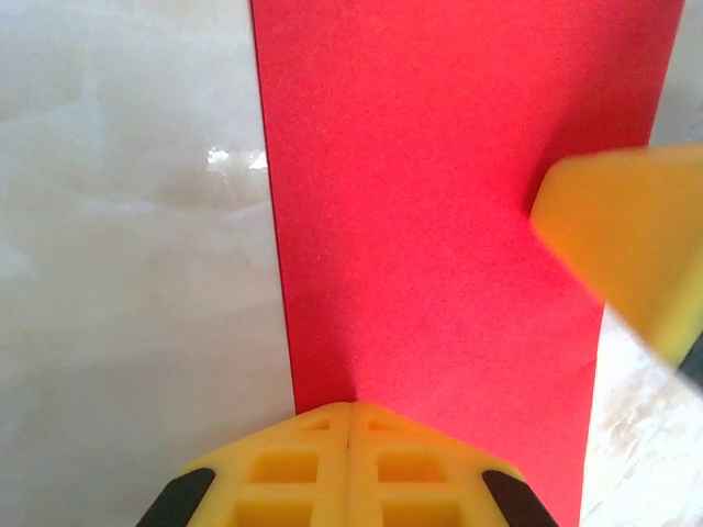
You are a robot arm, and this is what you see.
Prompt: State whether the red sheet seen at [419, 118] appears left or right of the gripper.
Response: right

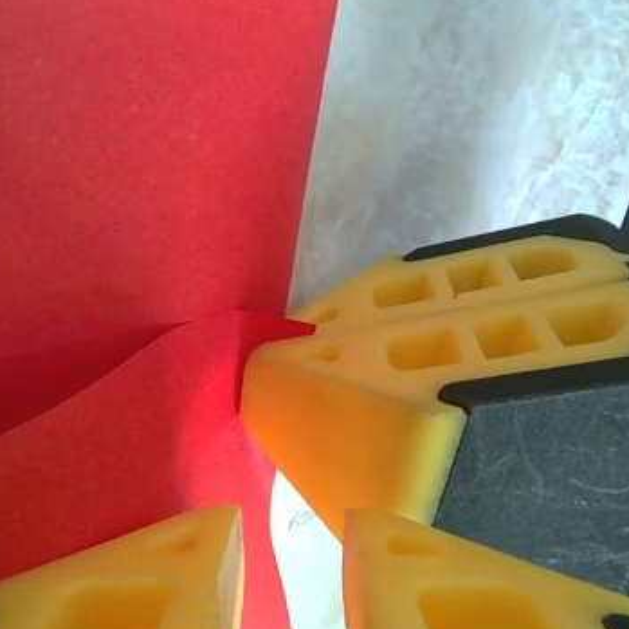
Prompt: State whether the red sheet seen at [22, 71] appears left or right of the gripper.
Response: left

